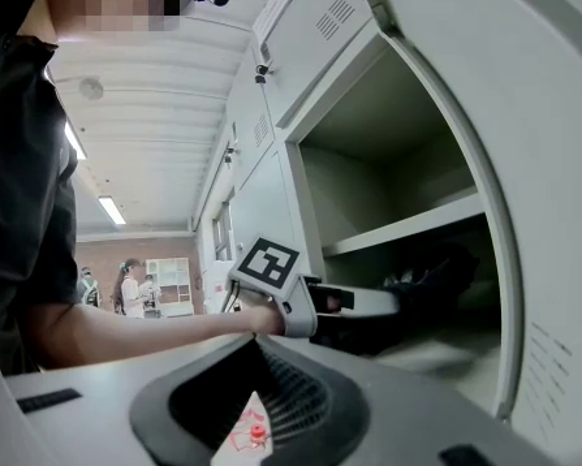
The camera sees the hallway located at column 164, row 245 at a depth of 4.03 metres.
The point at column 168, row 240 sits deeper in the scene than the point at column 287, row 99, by 3.77 metres.
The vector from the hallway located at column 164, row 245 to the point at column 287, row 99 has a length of 4.74 metres.
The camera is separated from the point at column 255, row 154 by 0.49 metres.
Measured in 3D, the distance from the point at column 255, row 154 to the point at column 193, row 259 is 4.49 metres.
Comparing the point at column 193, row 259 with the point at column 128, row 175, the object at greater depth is the point at column 193, row 259.
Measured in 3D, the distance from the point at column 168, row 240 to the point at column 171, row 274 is 0.81 metres.
